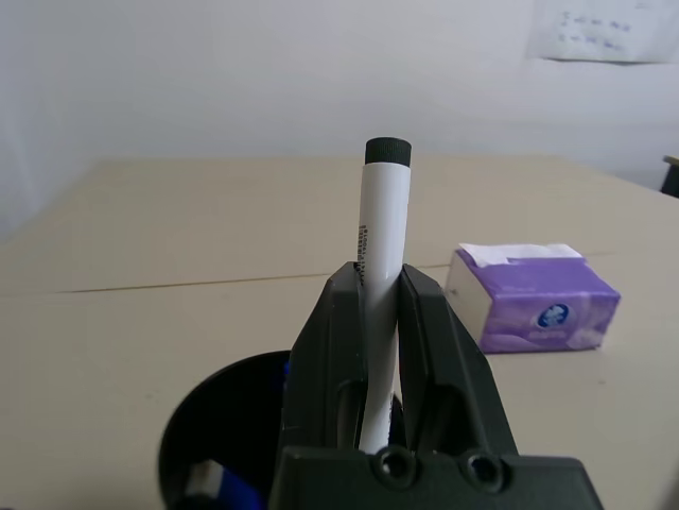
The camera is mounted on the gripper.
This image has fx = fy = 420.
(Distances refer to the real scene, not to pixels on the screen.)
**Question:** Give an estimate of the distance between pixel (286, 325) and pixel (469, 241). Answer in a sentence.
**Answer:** Pixel (469, 241) lies at a distance from pixel (286, 325) of about 0.322 metres.

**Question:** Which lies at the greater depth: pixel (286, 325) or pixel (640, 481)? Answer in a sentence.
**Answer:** Of the pair pixel (286, 325) and pixel (640, 481), the one farther out is pixel (286, 325).

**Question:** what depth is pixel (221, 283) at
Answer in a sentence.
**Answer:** The depth of pixel (221, 283) is 0.463 metres.

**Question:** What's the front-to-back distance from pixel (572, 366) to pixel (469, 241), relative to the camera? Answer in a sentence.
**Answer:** Relative to the camera, pixel (469, 241) is deeper than pixel (572, 366) by 0.235 metres.

